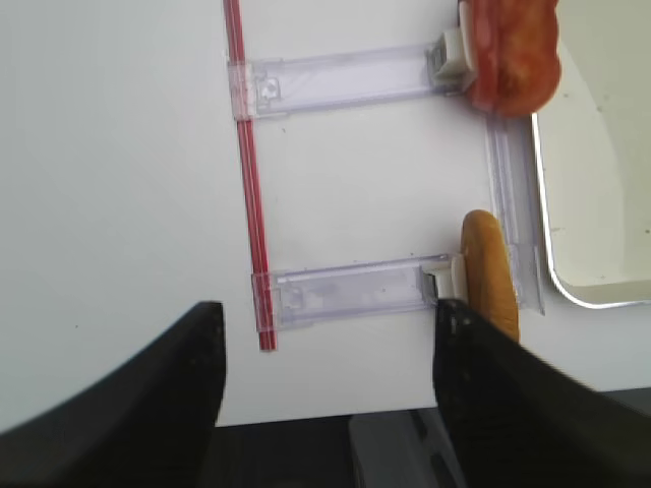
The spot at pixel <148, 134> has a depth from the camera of 0.34 m.
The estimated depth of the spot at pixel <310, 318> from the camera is 0.34 m.
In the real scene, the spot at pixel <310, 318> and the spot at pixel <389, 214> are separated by 0.09 m, point to point.
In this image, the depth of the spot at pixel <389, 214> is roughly 0.33 m.
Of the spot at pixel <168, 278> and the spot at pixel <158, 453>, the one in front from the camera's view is the spot at pixel <158, 453>.
